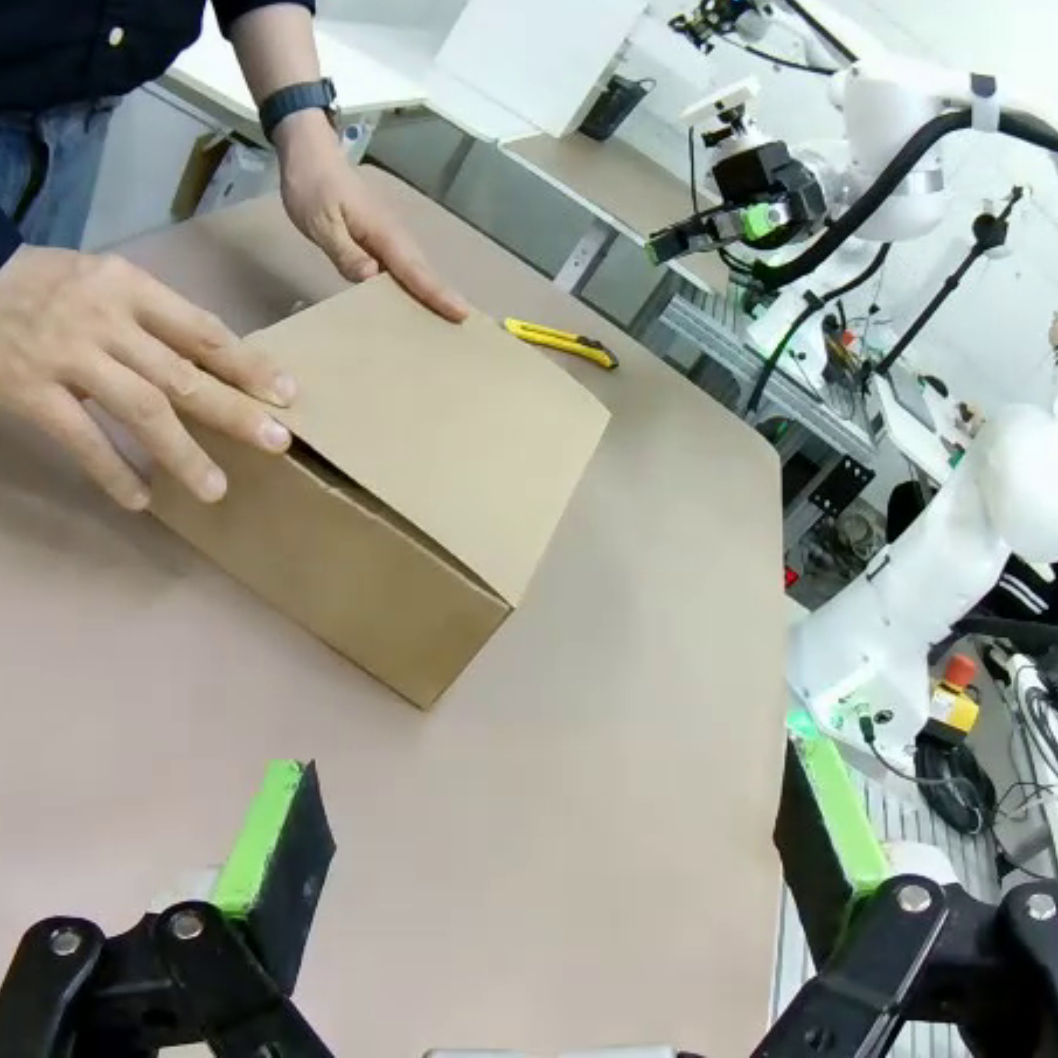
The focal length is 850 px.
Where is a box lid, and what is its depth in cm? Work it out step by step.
Location: (465, 428)
Edge pixels: (309, 308), (563, 508)
Apparent span = sqrt((563 - 309)^2 + (508 - 308)^2) = 323 px
Physical span: about 17.9 cm
Distance = focal length * physical span / apparent span = 850 * 17.9 / 323 = 47.1 cm
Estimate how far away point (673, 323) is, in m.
1.74
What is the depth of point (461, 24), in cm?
189.7
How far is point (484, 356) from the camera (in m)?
0.53
